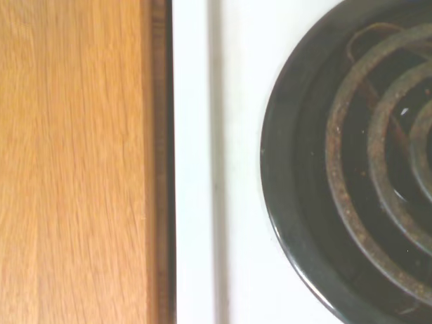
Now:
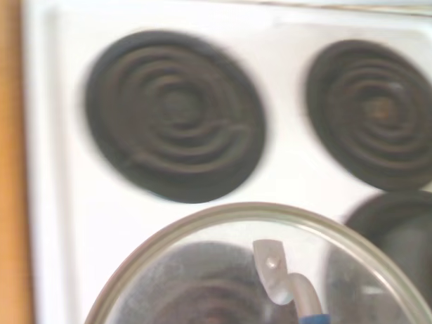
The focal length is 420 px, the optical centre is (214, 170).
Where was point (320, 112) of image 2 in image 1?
out of view
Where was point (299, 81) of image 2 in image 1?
out of view
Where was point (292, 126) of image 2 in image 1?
out of view
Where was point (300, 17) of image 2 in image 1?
out of view
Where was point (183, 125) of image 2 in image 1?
out of view
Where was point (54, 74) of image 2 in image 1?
out of view
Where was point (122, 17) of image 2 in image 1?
out of view
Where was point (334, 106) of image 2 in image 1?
out of view
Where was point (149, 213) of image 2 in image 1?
out of view
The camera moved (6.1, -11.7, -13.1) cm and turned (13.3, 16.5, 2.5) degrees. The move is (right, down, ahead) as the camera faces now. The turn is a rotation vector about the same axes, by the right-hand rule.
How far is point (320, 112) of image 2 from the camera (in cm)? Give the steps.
In image 1: out of view, so can't triangulate
Depth ≈ 46.7 cm
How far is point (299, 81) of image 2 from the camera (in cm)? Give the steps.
In image 1: out of view, so can't triangulate
Depth ≈ 47.7 cm
